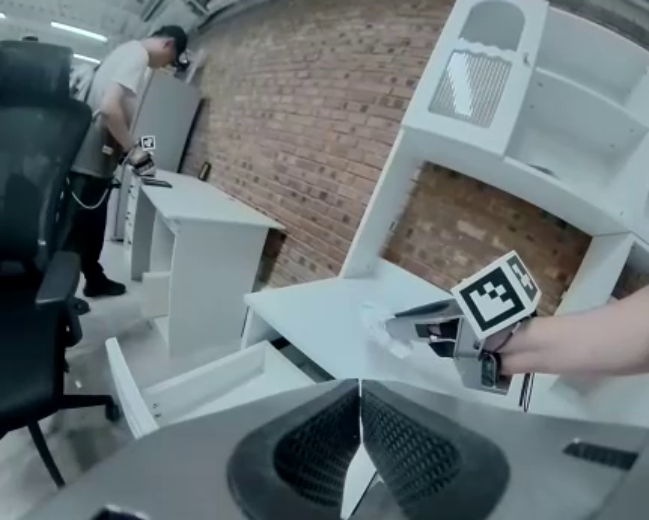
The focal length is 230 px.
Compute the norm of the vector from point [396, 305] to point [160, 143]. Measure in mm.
2318 millimeters
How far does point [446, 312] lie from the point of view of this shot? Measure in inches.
10.0 inches
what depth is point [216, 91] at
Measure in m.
1.762 meters
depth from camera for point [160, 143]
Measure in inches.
68.2 inches
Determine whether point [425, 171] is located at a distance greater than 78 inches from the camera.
no
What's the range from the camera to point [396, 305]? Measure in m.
0.695 meters
